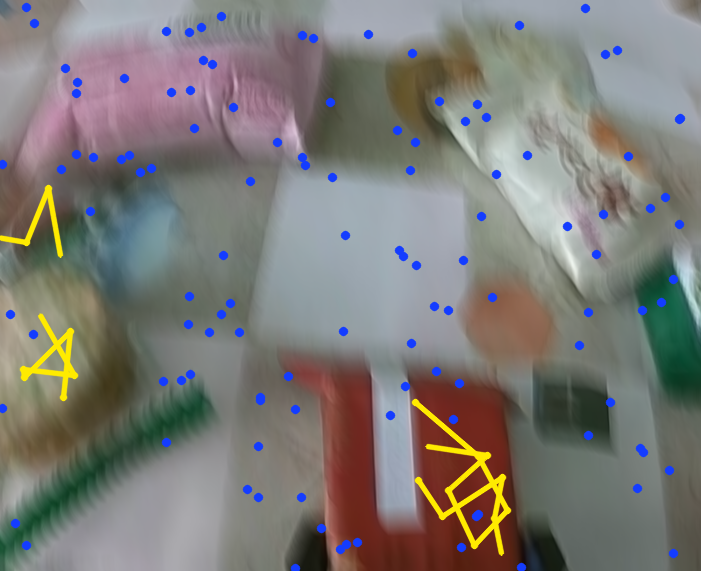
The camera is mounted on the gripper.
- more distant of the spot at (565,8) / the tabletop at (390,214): spot at (565,8)
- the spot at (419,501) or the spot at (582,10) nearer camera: spot at (419,501)
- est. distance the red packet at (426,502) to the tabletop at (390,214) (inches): 3.9
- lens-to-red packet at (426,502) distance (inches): 4.1
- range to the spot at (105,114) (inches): 6.2
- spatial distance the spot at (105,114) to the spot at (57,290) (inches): 2.4
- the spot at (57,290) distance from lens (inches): 5.1
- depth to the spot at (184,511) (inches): 4.8
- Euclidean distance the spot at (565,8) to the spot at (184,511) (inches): 11.7
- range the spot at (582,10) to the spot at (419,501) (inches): 11.0
